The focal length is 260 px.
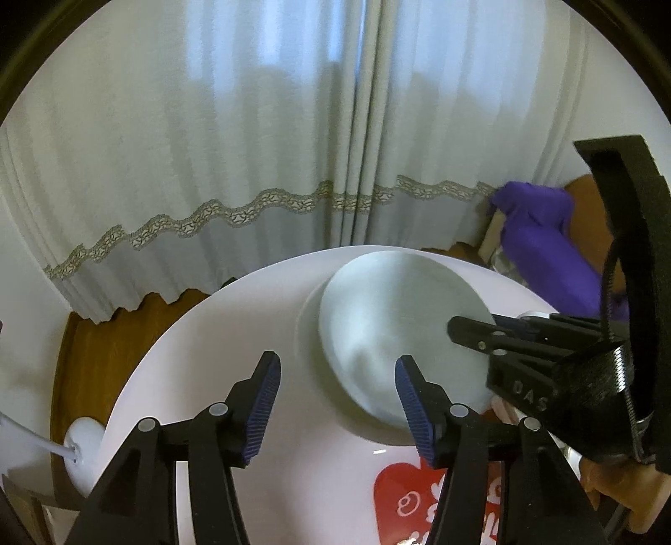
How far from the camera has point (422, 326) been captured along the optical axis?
0.175 m

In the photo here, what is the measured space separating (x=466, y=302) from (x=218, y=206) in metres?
0.798

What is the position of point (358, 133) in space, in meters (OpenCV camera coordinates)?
(0.072, -0.469, 0.665)

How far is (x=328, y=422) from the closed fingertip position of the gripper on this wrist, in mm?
80

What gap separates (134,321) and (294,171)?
0.945 metres

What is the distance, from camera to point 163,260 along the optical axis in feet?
2.657

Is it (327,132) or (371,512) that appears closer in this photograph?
(371,512)

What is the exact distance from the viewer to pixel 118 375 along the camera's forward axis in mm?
778

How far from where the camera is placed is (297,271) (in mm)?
271

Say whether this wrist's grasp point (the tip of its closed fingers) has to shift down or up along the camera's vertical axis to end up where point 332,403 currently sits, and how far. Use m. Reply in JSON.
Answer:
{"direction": "down", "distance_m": 0.024}

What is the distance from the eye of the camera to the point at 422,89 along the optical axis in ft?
2.049

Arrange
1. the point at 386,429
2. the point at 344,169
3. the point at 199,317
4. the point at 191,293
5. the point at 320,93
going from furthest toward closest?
1. the point at 191,293
2. the point at 344,169
3. the point at 320,93
4. the point at 199,317
5. the point at 386,429

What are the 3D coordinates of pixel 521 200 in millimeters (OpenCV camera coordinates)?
(787, -391, 840)

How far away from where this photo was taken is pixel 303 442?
170 millimetres

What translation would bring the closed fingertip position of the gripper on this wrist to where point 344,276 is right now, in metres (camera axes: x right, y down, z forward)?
(0.007, -0.046, 0.036)

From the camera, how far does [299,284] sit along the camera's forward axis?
26.0cm

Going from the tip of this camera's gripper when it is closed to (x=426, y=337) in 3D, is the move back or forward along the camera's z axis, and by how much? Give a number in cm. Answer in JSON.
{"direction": "forward", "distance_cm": 4.2}

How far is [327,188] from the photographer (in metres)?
0.829

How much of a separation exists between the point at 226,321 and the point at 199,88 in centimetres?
67.6

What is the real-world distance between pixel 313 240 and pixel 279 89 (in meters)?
0.561

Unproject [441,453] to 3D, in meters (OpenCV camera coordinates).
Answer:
(0.033, 0.049, 0.064)

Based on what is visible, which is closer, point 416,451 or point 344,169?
point 416,451

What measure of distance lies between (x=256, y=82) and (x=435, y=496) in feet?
2.811

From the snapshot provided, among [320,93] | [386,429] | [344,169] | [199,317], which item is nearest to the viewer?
[386,429]

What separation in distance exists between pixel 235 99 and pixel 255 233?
1.529 feet

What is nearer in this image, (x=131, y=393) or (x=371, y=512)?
(x=371, y=512)

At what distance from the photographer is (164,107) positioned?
0.467 meters
